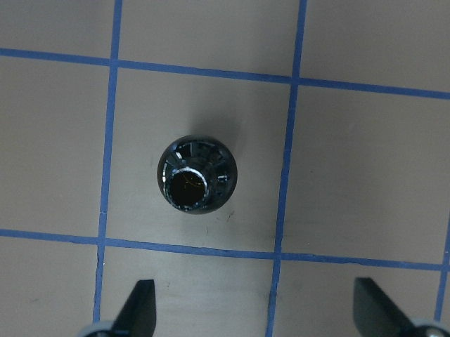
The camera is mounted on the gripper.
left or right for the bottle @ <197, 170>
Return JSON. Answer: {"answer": "left"}
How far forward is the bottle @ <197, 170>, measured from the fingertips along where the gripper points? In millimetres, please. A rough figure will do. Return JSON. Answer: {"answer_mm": 60}
